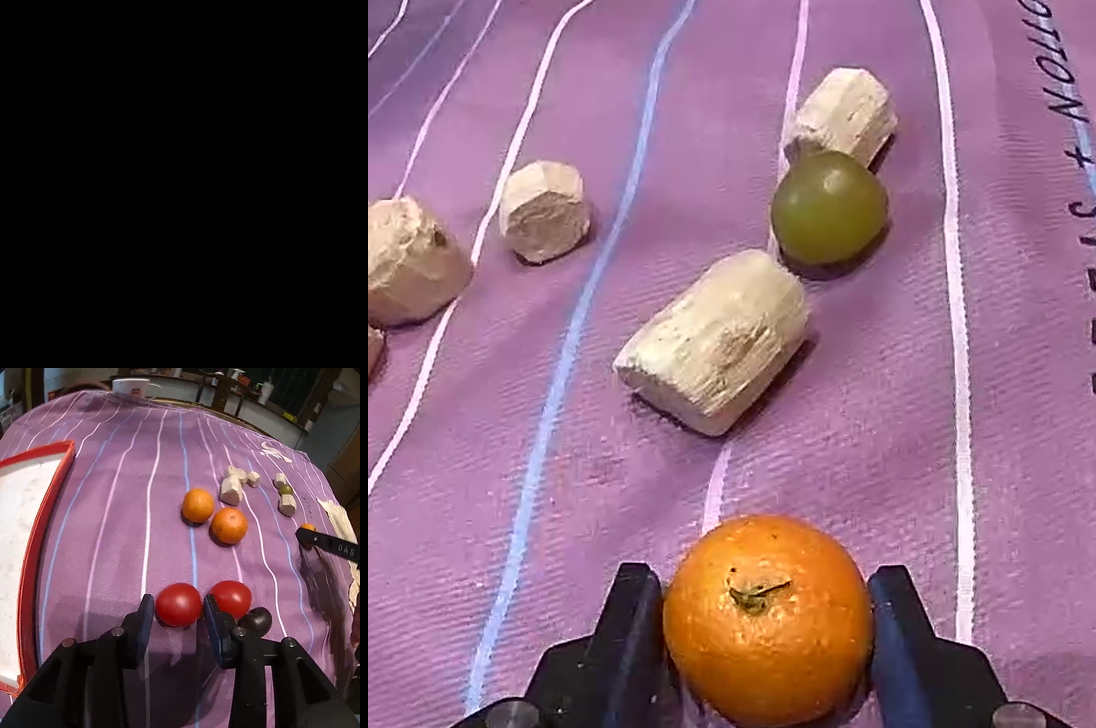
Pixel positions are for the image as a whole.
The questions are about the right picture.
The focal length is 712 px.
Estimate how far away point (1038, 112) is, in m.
0.174
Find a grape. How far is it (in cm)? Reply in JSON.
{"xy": [830, 204], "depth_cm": 15.3}
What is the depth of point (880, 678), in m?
0.100
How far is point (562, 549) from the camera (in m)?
0.138
